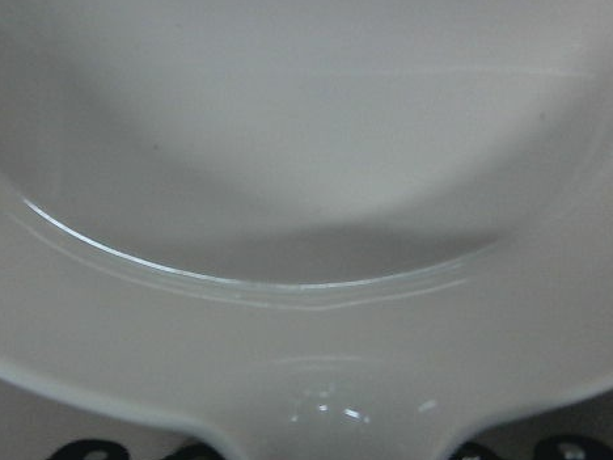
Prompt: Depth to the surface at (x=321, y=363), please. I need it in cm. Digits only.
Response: 13.8

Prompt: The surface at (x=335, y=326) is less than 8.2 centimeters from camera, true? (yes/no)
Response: No

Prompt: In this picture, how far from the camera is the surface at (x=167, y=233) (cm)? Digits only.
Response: 15.9

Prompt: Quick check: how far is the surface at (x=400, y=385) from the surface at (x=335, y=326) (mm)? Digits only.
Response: 23

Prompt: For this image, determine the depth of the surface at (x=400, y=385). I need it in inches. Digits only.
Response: 5.3

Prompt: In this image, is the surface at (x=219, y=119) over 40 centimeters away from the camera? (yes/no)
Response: No

